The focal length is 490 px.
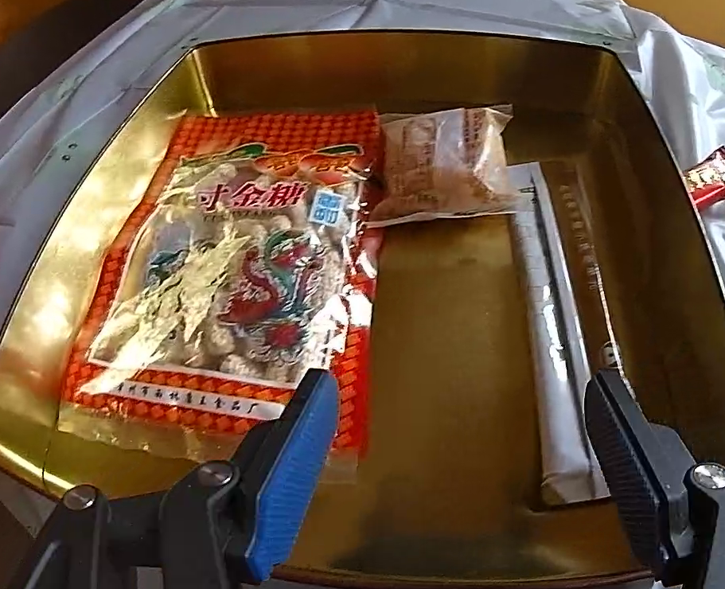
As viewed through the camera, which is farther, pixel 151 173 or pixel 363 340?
pixel 151 173

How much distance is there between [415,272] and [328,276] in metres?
0.040

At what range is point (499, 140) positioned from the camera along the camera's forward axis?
232 mm

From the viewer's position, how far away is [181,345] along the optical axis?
0.637 ft

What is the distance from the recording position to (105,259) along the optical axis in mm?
225

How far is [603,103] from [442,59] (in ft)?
0.336

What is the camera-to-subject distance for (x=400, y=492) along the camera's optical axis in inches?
6.52

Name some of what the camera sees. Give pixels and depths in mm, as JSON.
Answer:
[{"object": "big orange sesame-candy bag", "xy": [233, 266], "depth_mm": 211}, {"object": "gold-lined rectangular tin", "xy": [448, 329], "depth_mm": 202}]

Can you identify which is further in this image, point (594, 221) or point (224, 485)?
point (594, 221)

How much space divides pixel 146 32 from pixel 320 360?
426 millimetres

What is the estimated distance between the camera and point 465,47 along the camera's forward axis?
257 millimetres

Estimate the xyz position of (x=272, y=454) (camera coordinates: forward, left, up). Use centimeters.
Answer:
(8.8, 1.8, -3.0)

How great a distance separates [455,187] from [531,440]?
0.374 feet

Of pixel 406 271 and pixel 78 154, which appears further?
pixel 78 154

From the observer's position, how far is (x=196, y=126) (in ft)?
0.938

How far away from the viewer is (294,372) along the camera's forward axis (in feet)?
0.598

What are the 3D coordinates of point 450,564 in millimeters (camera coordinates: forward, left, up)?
(149, -26, -94)

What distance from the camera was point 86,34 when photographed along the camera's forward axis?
0.465 metres
